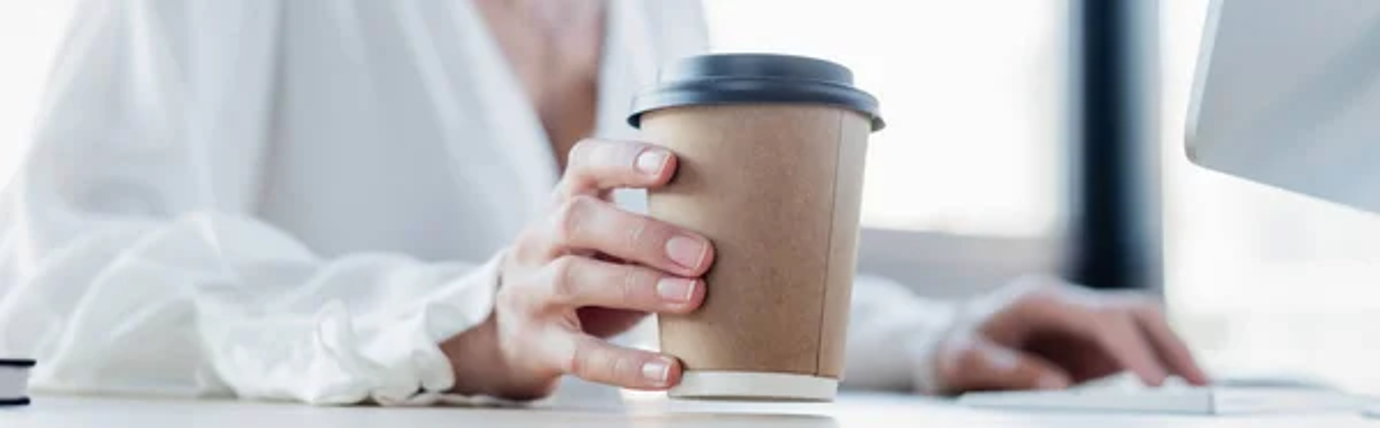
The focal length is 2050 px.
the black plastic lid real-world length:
87 millimeters
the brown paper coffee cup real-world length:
126 millimeters
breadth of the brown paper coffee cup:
73 millimeters
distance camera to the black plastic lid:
746 millimeters
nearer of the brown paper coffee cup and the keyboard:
The brown paper coffee cup
